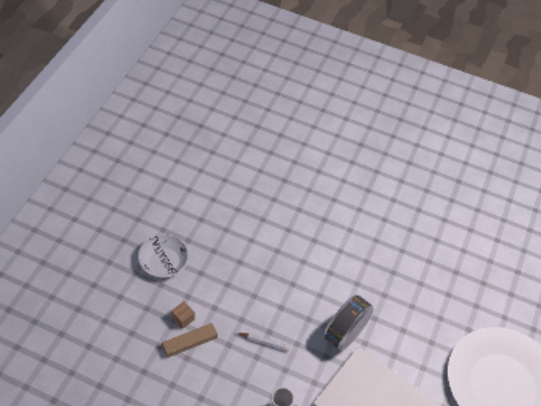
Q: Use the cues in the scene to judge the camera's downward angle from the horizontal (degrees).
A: 54
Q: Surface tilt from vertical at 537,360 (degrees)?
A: 66
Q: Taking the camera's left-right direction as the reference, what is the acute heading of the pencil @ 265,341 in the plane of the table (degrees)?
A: 16
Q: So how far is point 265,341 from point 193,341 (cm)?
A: 11.0
